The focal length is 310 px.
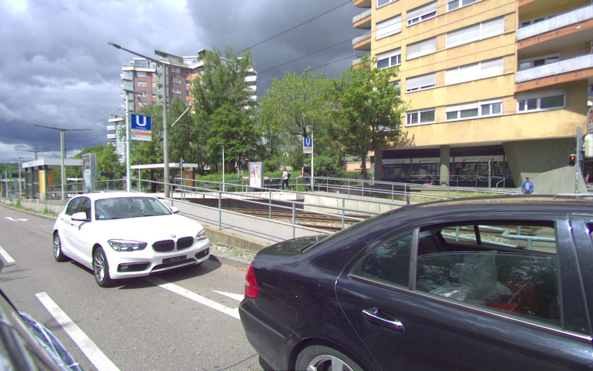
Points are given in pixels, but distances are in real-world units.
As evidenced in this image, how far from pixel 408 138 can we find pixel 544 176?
9.59m

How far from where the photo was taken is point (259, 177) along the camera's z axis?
2268 centimetres

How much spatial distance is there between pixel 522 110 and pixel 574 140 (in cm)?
349

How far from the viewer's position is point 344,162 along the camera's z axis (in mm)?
69420

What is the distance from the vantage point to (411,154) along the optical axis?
98.3 feet

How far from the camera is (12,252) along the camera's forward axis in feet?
24.8

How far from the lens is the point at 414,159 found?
97.0 ft

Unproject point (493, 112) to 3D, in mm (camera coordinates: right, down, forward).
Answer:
(14630, -5095, 22327)

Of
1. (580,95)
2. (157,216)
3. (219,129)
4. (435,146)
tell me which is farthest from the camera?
(219,129)

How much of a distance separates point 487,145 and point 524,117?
5.12 m

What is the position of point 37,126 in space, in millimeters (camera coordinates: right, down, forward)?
(-32139, -7060, 38977)

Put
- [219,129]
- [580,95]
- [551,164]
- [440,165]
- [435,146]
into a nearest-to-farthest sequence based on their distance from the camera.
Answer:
[580,95] < [551,164] < [435,146] < [440,165] < [219,129]

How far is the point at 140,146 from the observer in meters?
66.7

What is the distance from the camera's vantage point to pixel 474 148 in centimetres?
2651

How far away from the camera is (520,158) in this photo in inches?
865

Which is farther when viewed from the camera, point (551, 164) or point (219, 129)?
point (219, 129)

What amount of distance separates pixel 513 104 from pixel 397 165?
37.4ft

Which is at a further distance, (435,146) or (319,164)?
(319,164)

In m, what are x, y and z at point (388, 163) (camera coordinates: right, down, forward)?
(9.79, -2.04, 31.20)

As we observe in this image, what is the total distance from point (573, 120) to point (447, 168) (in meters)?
8.16

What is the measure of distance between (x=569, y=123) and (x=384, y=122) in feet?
36.9

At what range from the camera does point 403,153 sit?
1198 inches
